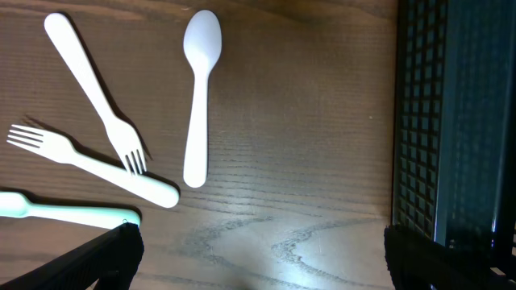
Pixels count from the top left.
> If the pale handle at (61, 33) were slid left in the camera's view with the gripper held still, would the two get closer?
no
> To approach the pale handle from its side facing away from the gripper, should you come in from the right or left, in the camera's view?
left
